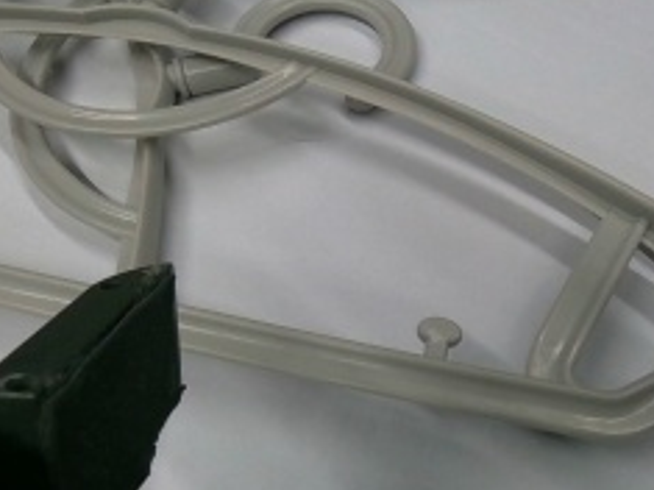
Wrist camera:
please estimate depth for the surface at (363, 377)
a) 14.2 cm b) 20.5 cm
a) 14.2 cm
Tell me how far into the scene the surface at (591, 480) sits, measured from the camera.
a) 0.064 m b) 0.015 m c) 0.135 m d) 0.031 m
c) 0.135 m
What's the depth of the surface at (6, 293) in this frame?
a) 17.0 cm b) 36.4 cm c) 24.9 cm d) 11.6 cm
a) 17.0 cm
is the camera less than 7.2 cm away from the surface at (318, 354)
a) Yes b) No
b) No
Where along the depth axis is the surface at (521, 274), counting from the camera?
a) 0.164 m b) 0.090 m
a) 0.164 m
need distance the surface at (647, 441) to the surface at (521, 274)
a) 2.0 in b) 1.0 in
a) 2.0 in
